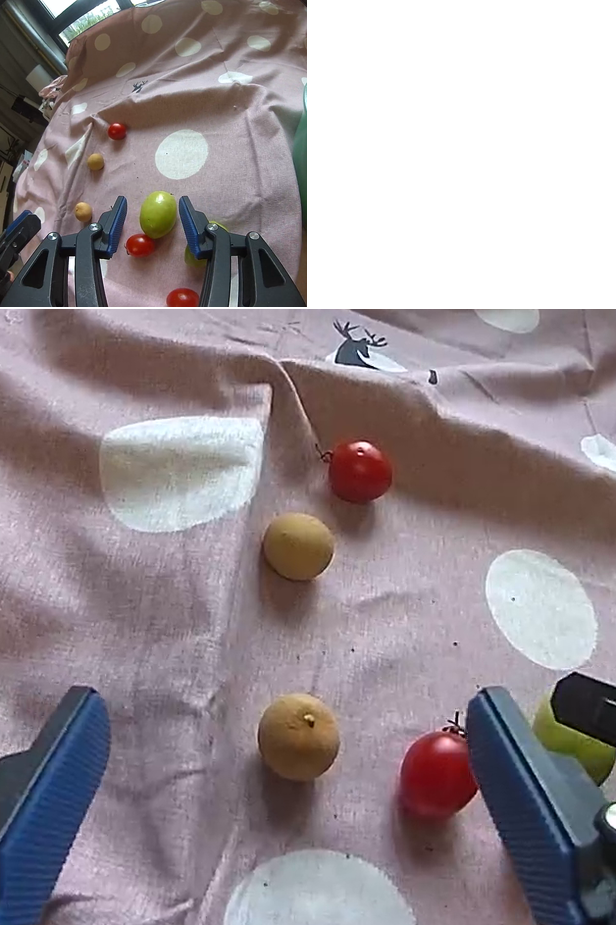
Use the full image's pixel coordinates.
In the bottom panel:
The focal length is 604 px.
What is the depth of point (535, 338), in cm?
44.7
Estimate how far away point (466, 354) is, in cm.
41.2
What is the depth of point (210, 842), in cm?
14.9
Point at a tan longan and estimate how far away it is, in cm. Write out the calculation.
Pixel: (298, 737)
Edge pixels: (257, 738), (339, 738)
Span in pixels = 339 − 257 = 82 px
True span ≈ 2.5 cm
Depth = focal length × true span / span in pixels = 604 × 2.5 / 82 = 18.4 cm
